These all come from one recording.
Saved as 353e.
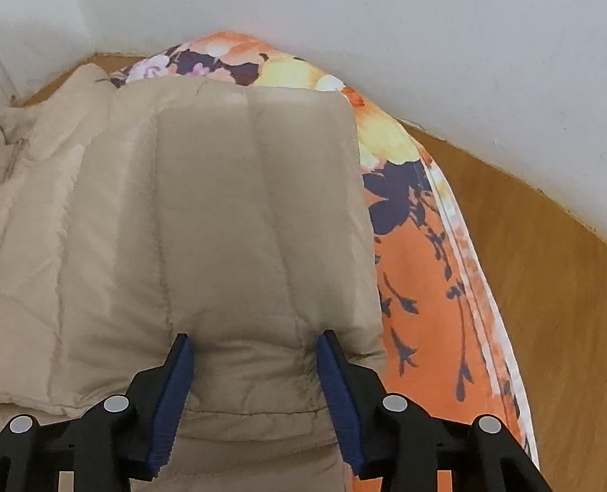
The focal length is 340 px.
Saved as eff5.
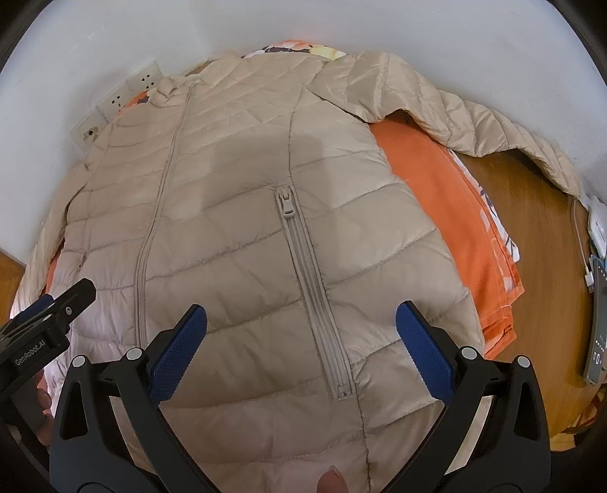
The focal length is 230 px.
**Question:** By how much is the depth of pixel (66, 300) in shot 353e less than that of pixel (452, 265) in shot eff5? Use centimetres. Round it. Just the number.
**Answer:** 2

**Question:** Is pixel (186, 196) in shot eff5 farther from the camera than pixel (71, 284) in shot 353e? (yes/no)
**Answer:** Yes.

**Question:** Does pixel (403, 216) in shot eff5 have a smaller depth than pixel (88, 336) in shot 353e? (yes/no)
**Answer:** No.

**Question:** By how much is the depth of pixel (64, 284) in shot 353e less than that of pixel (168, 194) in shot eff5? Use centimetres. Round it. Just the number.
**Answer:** 7

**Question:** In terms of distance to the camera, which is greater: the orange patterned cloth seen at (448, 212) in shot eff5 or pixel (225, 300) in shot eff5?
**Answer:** orange patterned cloth seen at (448, 212) in shot eff5

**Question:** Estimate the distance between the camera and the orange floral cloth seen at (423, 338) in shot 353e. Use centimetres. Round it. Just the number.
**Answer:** 14

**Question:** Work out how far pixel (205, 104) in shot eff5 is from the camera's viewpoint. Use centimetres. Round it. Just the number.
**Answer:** 25

